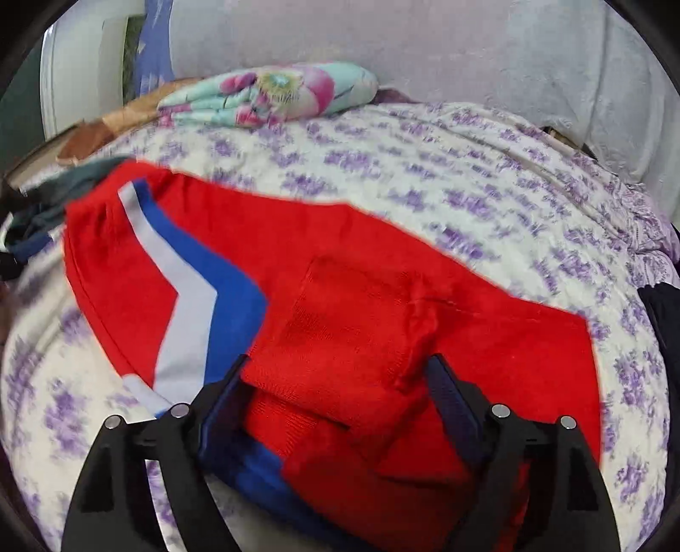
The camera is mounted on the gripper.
The distance between the lens and the red pants at (x=383, y=306) is 11.7cm.
The picture puts the flowered bed at (x=468, y=191) at a depth of 29.4cm.
From the viewpoint of this photo, the surface at (x=369, y=493) is 7.1cm away.
Between the surface at (x=176, y=137) and the surface at (x=410, y=377), the greater distance from the camera belongs to the surface at (x=176, y=137).
The surface at (x=222, y=91) is at a depth of 35.7cm.
How much farther the surface at (x=518, y=127) is than the surface at (x=178, y=473) from the camera: 37.4cm.
